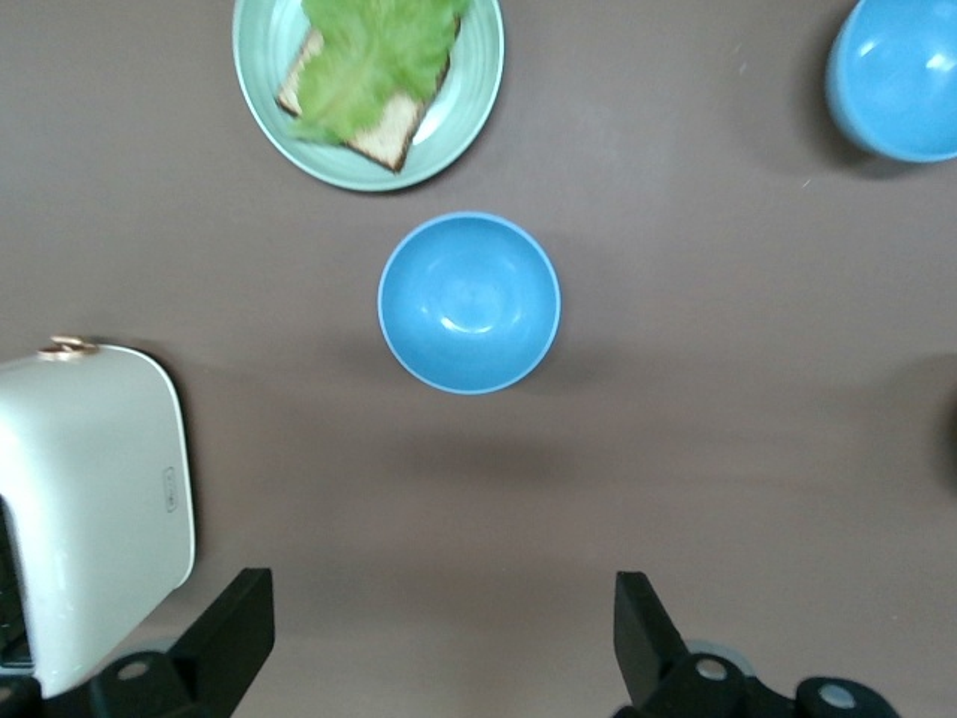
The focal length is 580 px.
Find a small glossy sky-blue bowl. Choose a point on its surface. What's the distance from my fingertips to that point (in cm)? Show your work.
Where the fingertips would meet: pixel (446, 584), depth ≈ 16.4 cm
Small glossy sky-blue bowl: pixel (468, 301), depth ≈ 47.0 cm
Ahead = object depth - fingertip depth = 47.0 - 16.4 = 30.6 cm
Right of the fingertips ≈ -0.1 cm
Down from the fingertips ≈ -11.4 cm
Straight-line distance = √(ahead² + right² + down²) = √(30.6² + (-0.1)² + (-11.4)²) = 32.7 cm
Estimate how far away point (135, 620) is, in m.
0.449
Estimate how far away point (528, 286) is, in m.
0.452
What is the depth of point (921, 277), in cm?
46.0
